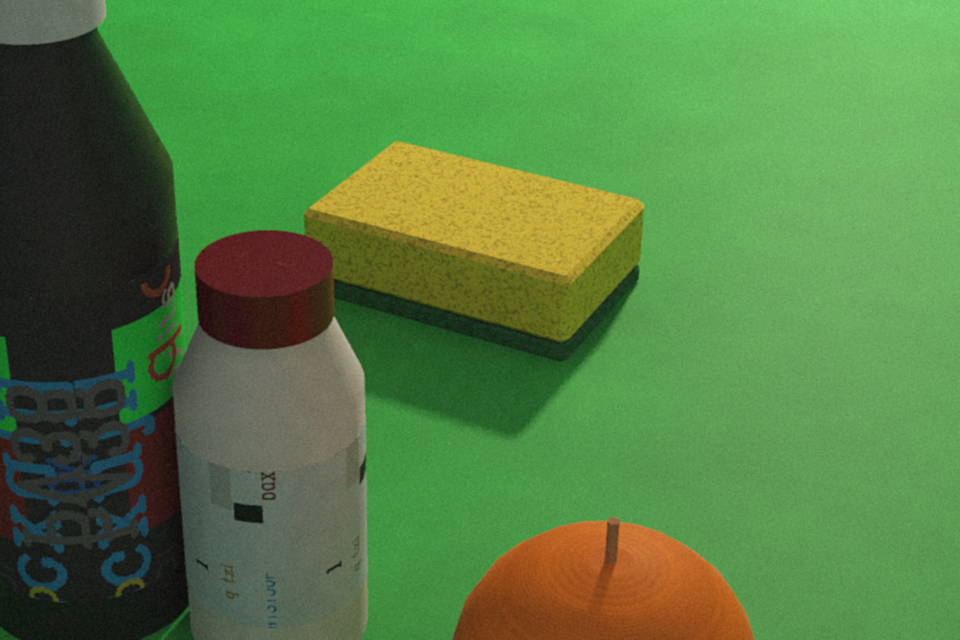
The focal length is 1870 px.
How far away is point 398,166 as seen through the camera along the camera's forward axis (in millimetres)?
606

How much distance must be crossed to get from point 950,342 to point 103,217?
29.1 centimetres

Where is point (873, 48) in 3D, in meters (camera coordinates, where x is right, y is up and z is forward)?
(0.163, 0.113, 0.776)

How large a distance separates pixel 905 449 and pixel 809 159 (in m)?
0.185

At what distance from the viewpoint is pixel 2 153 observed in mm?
386

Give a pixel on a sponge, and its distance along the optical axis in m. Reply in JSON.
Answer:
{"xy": [479, 248], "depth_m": 0.560}

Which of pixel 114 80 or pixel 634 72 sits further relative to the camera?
pixel 634 72

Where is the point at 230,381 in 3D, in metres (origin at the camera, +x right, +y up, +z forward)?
(-0.054, -0.013, 0.403)

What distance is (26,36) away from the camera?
378 millimetres

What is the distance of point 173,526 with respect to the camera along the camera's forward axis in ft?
1.454

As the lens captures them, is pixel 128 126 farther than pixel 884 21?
No

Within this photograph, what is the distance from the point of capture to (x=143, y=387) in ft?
1.370

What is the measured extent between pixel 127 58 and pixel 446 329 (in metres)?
0.244

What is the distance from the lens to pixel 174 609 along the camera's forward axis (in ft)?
1.490

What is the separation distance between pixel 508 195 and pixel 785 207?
0.114m

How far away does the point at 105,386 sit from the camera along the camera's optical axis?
1.347 feet

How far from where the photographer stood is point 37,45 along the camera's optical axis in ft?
1.251
